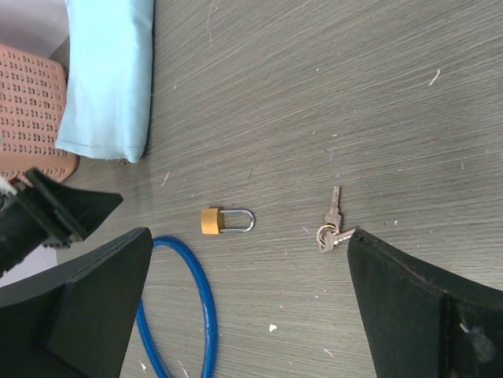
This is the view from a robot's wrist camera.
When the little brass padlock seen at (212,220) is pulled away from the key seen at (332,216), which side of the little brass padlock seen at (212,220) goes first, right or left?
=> left
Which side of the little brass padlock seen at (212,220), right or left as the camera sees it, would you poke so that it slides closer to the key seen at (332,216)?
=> left
